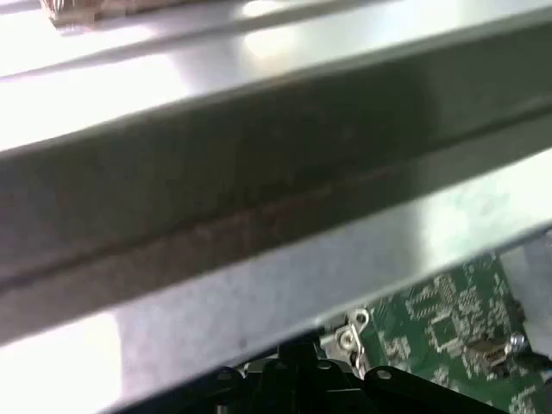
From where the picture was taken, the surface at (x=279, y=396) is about 0.096 m away.
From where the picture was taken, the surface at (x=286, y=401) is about 0.094 m away.
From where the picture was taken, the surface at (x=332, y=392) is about 0.099 m away.
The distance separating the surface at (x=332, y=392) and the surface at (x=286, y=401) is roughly 0.014 m.
